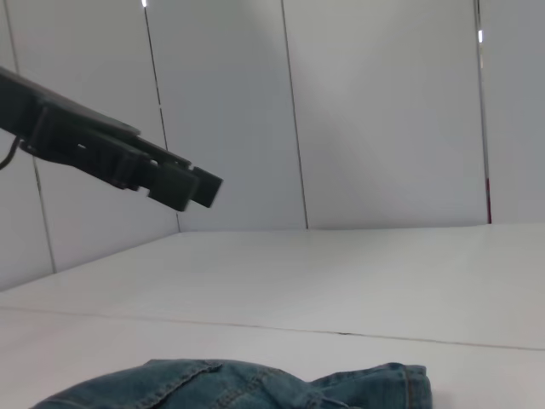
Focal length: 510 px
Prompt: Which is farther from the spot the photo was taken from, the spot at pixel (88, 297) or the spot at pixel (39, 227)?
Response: The spot at pixel (39, 227)

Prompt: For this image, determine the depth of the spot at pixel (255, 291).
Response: 0.770 meters

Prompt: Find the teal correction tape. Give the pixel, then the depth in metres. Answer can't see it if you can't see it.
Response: can't see it

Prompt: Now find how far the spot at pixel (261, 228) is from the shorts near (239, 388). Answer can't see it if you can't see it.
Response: 0.930 meters

